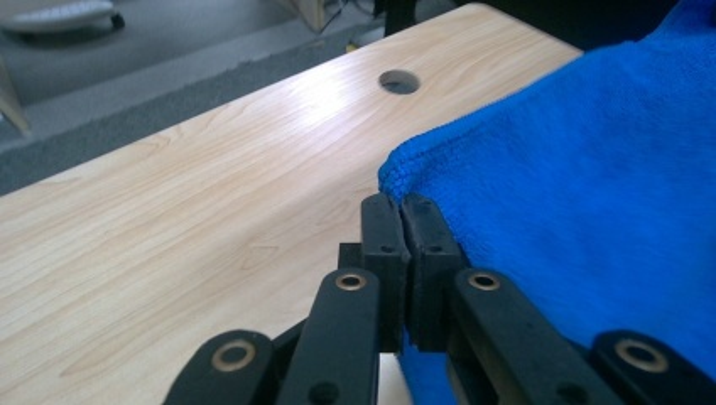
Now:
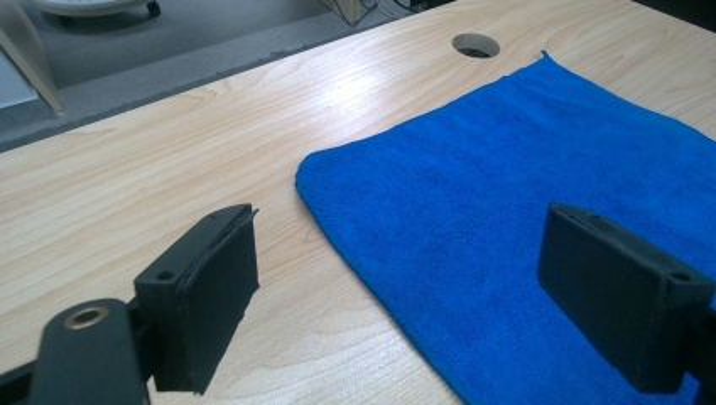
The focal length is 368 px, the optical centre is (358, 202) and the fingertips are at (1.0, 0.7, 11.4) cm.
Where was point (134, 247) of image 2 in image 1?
[102, 281]
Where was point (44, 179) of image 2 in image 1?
[21, 227]
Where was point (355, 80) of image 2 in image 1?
[291, 121]
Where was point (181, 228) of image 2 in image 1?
[141, 264]
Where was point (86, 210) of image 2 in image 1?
[60, 252]
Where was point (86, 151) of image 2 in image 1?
[57, 199]
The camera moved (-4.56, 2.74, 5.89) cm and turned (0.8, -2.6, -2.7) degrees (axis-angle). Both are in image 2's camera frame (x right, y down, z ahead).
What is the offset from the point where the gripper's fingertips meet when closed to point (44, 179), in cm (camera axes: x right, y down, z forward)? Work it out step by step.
Match in image 1: (21, 227)
Lens distortion: small
With the camera's turn undone = (21, 227) rotated by (-0.8, 2.6, 2.7) degrees = (49, 216)
Disparity in y = 216 - 179 = 37 px
Pixels from centre = 216 - 202 = 14 px
Depth = (focal length × move down - pixels from centre × move ahead) / disparity = (368 × 2.74 - 14 × 5.89) / 37 = (1008.32 - 82.46) / 37 = 925.86 / 37 = 25.0 cm
Right of the camera ≈ -21.6 cm
Down from the camera ≈ -1.6 cm
From the fingertips = (right, down, depth) - fingertips = (-21.6, -1.6, 25.0) - (1.0, 0.7, 11.4) = (-22.6, -2.3, 13.6) cm
Between the fingers? no
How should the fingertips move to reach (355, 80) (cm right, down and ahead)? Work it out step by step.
Match in image 1: (291, 121)
Lens distortion: small
With the camera's turn undone = (291, 121) rotated by (-0.8, 2.6, 2.7) degrees = (312, 124)
Disparity in y = 124 - 80 = 44 px
Pixels from centre = 124 - 202 = -78 px
Depth = (focal length × move down - pixels from centre × move ahead) / disparity = (368 × 2.74 - (-78) × 5.89) / 44 = (1008.32 - (-459.42)) / 44 = 1467.74 / 44 = 33.4 cm
Right of the camera = (x - centre x) × depth / focal length = (355 - 358) × 33.4 / 368 = -0.3 cm
Down from the camera = (y - centre y) × depth / focal length = (80 - 202) × 33.4 / 368 = -11.1 cm
From the fingertips = (right, down, depth) - fingertips = (-0.3, -11.1, 33.4) - (1.0, 0.7, 11.4) = (-1.3, -11.8, 22.0) cm
Between the fingers? no
